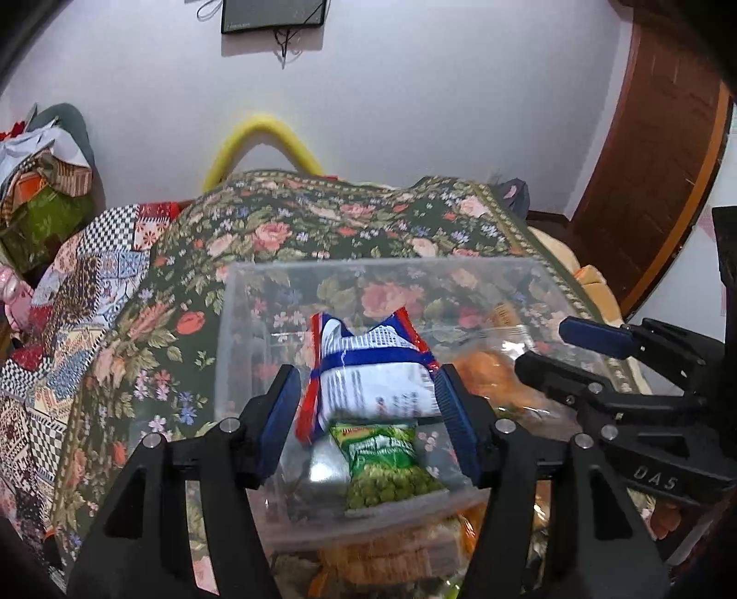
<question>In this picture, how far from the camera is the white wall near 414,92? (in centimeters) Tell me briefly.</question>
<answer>The z-distance from the camera to the white wall near 414,92 is 102.2 centimeters.</answer>
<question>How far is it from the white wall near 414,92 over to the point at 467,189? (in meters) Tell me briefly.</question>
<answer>From the white wall near 414,92 to the point at 467,189 it is 0.893 meters.</answer>
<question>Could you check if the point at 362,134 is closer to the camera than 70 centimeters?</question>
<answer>No</answer>
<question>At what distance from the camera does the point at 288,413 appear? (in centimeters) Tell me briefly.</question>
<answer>The point at 288,413 appears at a camera distance of 9.3 centimeters.</answer>
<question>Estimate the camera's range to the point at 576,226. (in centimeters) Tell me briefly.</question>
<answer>The camera is separated from the point at 576,226 by 169.8 centimeters.</answer>
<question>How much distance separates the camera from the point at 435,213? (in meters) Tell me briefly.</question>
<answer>From the viewpoint of this photo, the point at 435,213 is 0.447 meters away.</answer>
